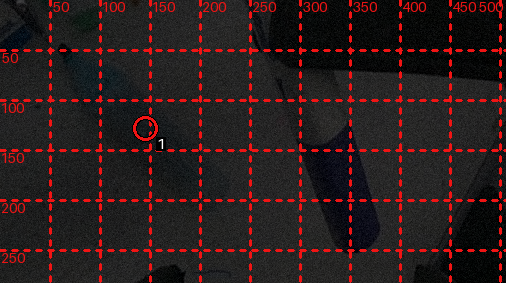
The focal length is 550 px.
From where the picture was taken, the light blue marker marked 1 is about 25.3 centimeters away.
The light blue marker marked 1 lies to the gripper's left.
